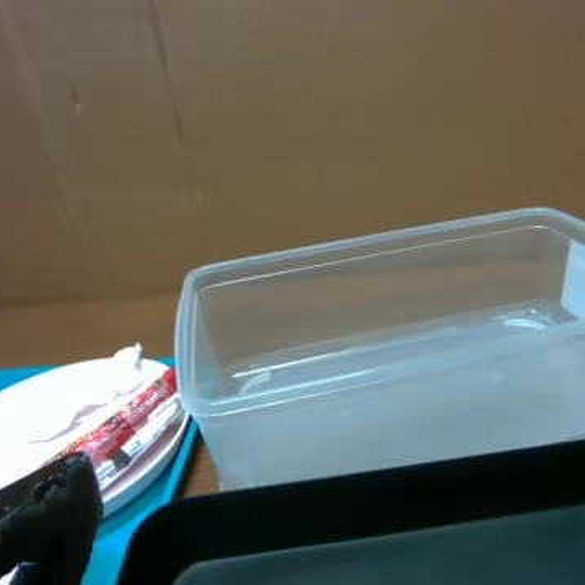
Measure the sideways offset of the white plate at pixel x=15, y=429 from the jaws.
Answer:
left by 25.7 cm
What's the range from the camera to the white plate?
Answer:
40.1 cm
